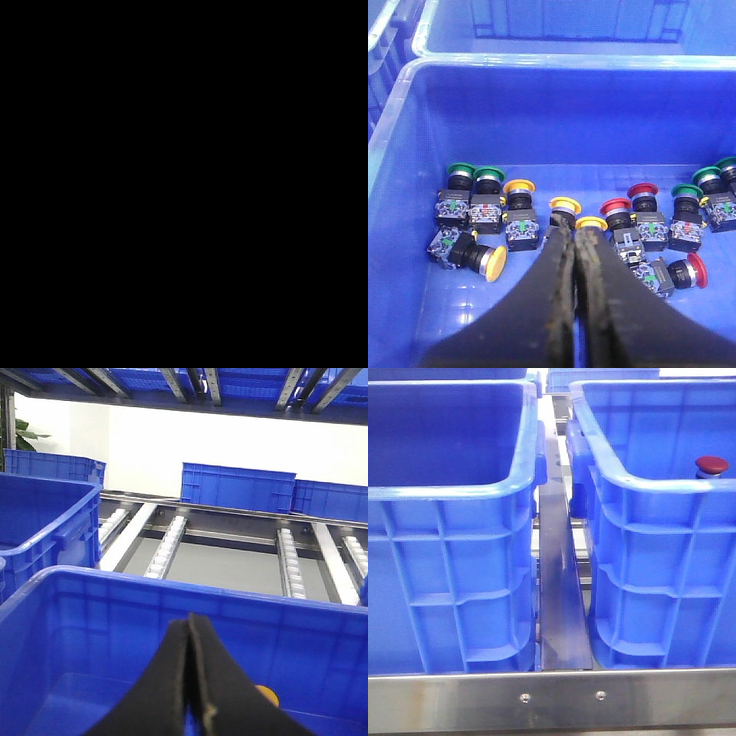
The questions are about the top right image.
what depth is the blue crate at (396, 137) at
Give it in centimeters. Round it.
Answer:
Roughly 33 cm from the viewpoint.
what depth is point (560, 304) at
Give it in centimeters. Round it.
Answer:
Roughly 8 cm from the viewpoint.
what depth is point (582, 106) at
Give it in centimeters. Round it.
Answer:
Roughly 43 cm from the viewpoint.
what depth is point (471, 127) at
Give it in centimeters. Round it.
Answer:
Roughly 45 cm from the viewpoint.
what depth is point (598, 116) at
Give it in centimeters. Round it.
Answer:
Roughly 44 cm from the viewpoint.
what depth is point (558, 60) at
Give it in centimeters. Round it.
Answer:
Roughly 40 cm from the viewpoint.
